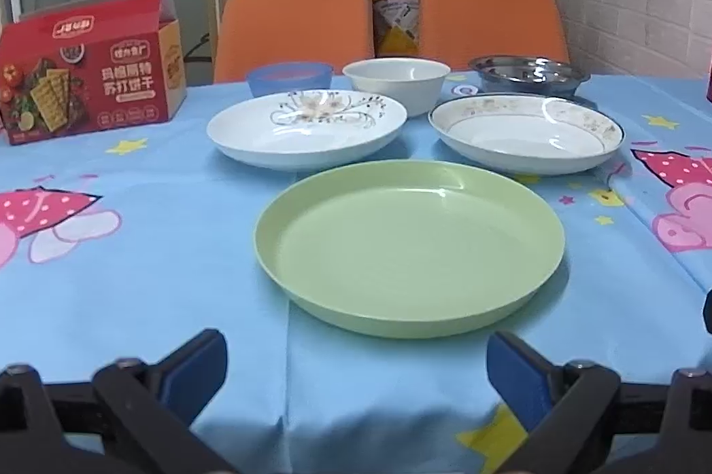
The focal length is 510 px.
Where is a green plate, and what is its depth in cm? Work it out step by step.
Location: (383, 248)
Edge pixels: (256, 249), (564, 249)
Apparent size = 564 − 256 = 308 px
True size ≈ 17.1 cm
Distance = focal length × true size / apparent size = 510 × 17.1 / 308 = 28.3 cm
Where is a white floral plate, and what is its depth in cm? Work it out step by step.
Location: (300, 129)
Edge pixels: (214, 142), (407, 117)
Apparent size = √((407 − 214)² + (142 − 117)²) = 195 px
True size ≈ 16.9 cm
Distance = focal length × true size / apparent size = 510 × 16.9 / 195 = 44.2 cm
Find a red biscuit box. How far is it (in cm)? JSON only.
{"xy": [96, 64], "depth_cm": 49.4}
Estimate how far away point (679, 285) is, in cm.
25.2
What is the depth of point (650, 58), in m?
0.955
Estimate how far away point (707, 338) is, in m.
0.211
